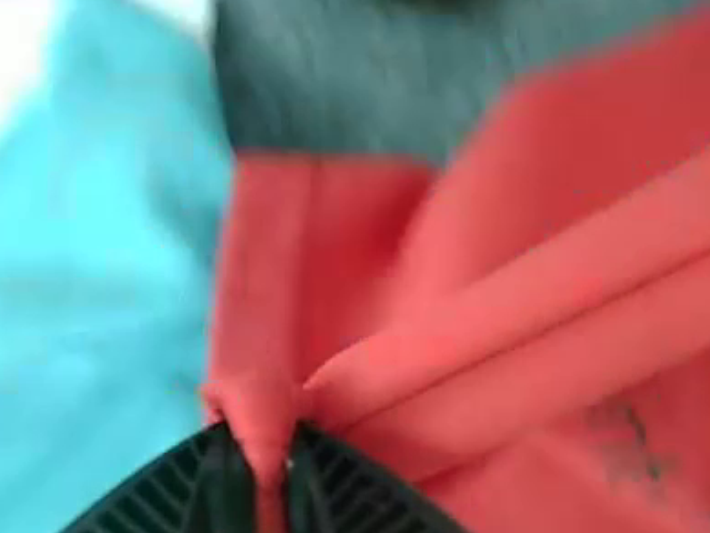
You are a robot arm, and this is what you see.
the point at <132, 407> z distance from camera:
17.3 centimeters.
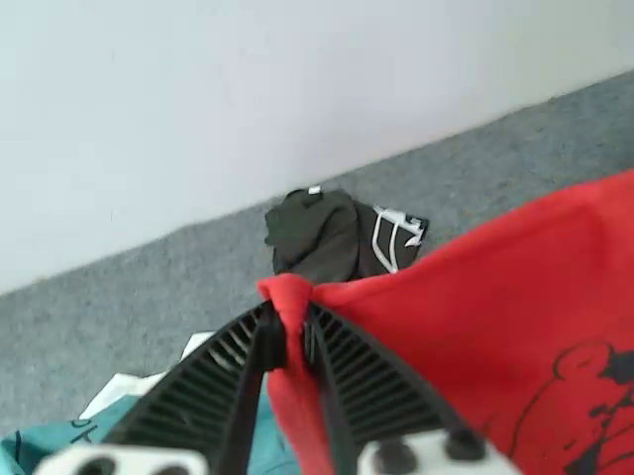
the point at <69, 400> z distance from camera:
42.9 centimeters.
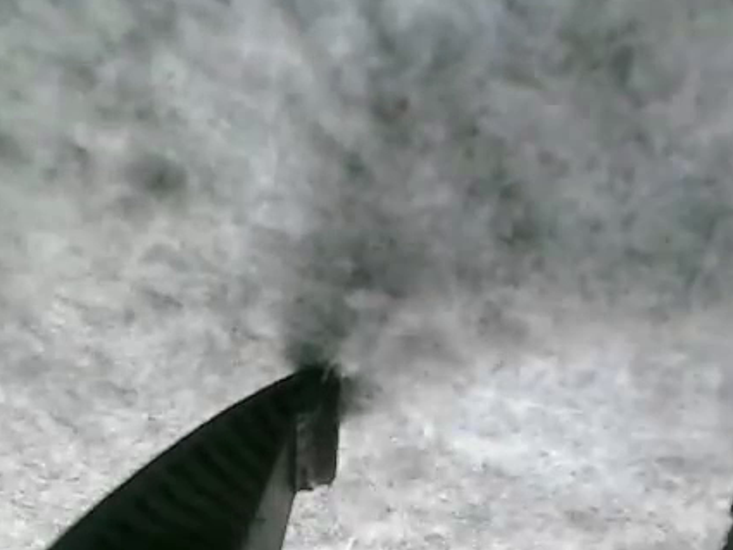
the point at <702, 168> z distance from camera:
7.3 centimeters.
